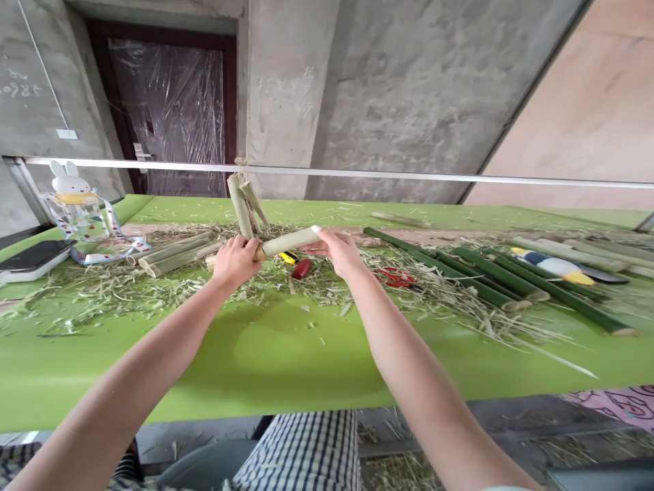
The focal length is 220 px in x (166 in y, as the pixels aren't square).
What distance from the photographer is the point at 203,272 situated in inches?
16.73

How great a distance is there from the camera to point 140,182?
1625 millimetres

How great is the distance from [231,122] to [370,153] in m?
1.461

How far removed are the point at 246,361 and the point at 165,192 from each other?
7.653 feet

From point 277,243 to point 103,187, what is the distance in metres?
2.177

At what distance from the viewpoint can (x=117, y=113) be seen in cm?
124.5

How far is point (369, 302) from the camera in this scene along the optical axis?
1.121 feet

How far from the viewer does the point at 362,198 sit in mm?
2924

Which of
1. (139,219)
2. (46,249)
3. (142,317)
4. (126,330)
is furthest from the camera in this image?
(139,219)

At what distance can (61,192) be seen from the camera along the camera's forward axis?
370 mm

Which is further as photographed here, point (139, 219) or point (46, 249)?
point (139, 219)

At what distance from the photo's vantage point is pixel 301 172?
75.3cm

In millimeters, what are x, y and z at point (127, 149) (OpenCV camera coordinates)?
(-1628, -1079, 1429)

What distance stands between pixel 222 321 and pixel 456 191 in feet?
12.232

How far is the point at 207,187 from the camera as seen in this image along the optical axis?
190.9 centimetres

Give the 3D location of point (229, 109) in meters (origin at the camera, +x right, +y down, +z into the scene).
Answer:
(-0.755, -1.442, 1.578)

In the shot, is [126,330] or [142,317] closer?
[126,330]

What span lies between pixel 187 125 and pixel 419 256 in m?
2.117

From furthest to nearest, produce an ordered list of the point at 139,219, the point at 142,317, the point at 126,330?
the point at 139,219, the point at 142,317, the point at 126,330

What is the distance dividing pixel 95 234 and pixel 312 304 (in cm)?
63.7

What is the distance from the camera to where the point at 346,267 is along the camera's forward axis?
351 mm

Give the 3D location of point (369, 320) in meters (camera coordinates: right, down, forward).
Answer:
(0.056, 0.140, 0.335)
